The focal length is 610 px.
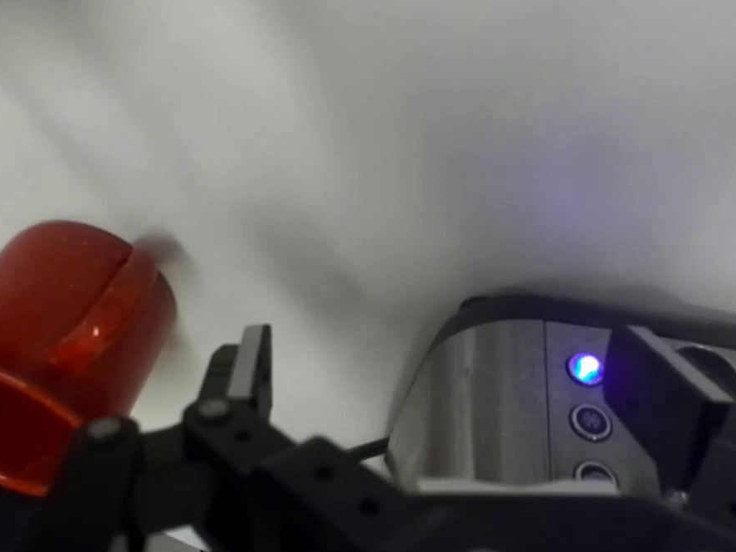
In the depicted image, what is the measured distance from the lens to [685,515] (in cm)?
8.4

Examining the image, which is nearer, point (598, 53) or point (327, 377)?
point (598, 53)

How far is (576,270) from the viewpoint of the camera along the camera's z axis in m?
0.217

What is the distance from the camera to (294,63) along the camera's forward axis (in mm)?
183

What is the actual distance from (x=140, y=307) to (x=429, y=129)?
0.124 meters

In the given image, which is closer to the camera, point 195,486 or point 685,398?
point 195,486

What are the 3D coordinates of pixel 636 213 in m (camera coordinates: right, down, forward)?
(0.084, -0.019, 0.198)

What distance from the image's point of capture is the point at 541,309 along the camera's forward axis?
0.202 meters

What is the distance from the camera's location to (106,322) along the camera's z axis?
206 millimetres

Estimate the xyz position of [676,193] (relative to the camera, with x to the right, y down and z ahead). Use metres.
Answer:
(0.092, -0.025, 0.191)

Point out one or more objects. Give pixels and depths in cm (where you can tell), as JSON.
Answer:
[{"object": "dark round knob", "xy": [714, 370]}, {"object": "red mug", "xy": [46, 320], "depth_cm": 20.5}]

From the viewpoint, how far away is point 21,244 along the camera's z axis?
23.5cm

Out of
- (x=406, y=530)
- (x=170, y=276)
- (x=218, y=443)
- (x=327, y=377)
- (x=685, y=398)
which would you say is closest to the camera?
(x=406, y=530)

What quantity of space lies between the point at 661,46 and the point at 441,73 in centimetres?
5.6

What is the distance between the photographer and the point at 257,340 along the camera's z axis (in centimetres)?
14.4

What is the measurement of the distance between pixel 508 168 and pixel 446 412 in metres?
0.078

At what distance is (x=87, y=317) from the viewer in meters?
0.204

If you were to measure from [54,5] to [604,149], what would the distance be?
0.567 ft
